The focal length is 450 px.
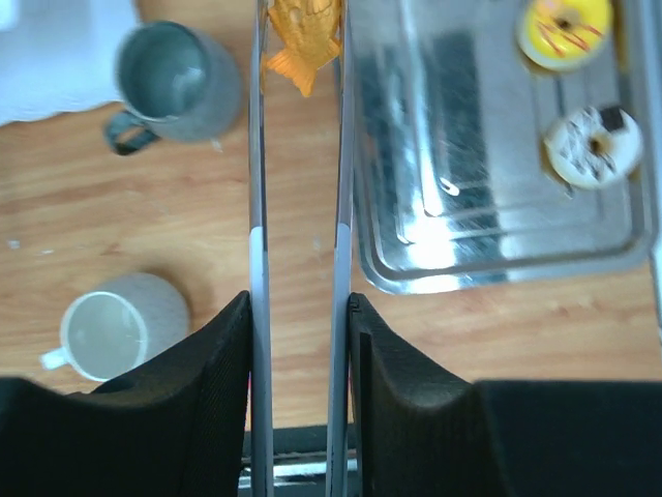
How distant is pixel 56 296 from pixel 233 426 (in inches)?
17.67

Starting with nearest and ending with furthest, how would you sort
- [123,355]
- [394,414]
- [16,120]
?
[394,414]
[123,355]
[16,120]

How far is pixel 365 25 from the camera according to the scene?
0.409 meters

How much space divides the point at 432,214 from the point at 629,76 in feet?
0.661

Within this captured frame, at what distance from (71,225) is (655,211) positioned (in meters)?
0.555

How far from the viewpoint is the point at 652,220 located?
1.247ft

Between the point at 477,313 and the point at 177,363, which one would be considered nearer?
the point at 177,363

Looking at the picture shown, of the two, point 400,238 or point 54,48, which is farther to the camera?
point 54,48

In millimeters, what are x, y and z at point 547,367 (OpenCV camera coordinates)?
(198, 108, 409)

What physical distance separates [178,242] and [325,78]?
21.7 centimetres

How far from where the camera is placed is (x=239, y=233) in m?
0.438

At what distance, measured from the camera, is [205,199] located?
1.444 feet

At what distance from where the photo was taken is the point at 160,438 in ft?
0.196

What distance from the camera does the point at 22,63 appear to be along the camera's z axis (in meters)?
0.451

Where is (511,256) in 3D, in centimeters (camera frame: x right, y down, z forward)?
(16.3, 0.7, 40.6)

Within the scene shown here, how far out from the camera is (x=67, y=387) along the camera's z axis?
473 millimetres

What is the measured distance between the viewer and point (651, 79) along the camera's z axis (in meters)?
0.386
